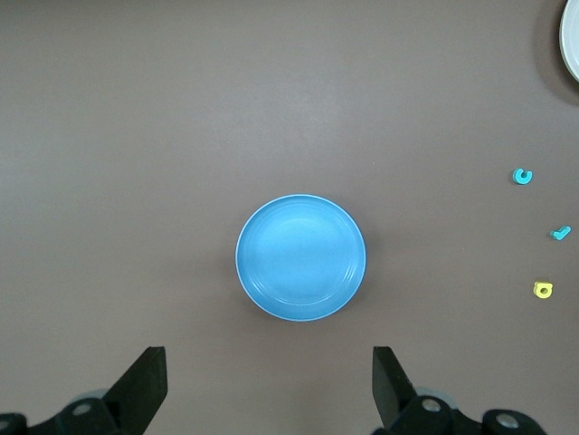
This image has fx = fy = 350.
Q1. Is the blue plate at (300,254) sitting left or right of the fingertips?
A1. Right.

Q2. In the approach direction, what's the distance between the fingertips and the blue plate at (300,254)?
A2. Approx. 387 millimeters.

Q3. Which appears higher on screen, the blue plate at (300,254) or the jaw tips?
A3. The blue plate at (300,254).

